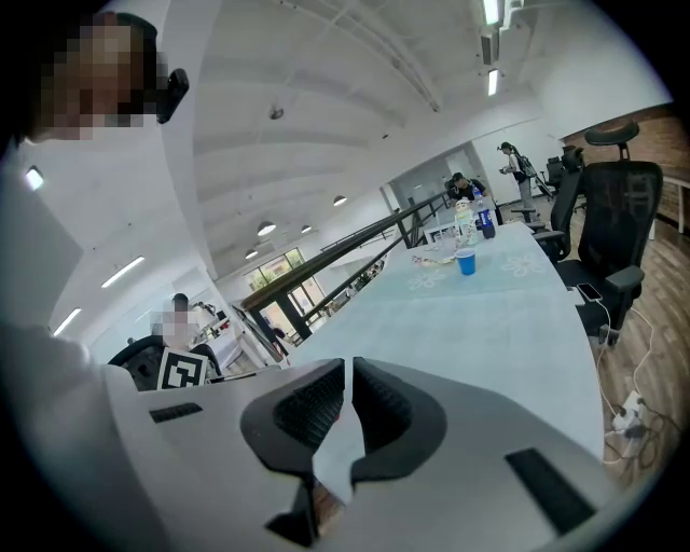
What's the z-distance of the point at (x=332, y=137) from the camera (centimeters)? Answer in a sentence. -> Measured from the camera, the point at (x=332, y=137) is 378.3 centimeters away.
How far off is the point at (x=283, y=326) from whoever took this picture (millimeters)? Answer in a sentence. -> The point at (x=283, y=326) sits 5534 millimeters from the camera.
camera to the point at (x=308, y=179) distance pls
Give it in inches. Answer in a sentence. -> The point at (x=308, y=179) appears at a camera distance of 202.9 inches.
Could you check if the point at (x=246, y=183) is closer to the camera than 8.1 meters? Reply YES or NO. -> YES
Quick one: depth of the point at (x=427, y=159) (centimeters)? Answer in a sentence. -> The range from the camera to the point at (x=427, y=159) is 434.8 centimeters.
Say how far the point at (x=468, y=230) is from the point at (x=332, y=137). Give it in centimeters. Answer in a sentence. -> The direct distance between the point at (x=468, y=230) and the point at (x=332, y=137) works out to 494.8 centimeters.
